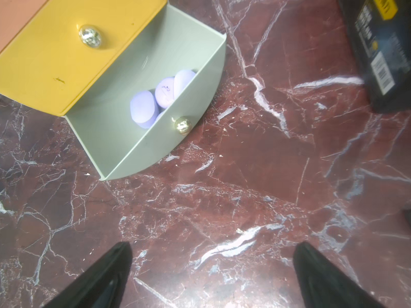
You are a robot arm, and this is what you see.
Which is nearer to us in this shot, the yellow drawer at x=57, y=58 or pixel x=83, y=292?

Pixel x=83, y=292 is in front.

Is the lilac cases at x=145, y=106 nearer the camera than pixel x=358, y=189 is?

No.

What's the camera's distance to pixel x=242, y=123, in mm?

Roughly 267 mm.

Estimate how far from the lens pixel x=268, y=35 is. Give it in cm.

Approximately 28.9 cm.

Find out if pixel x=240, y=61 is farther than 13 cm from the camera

Yes.

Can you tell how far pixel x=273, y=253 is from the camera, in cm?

It's about 21.1 cm away.

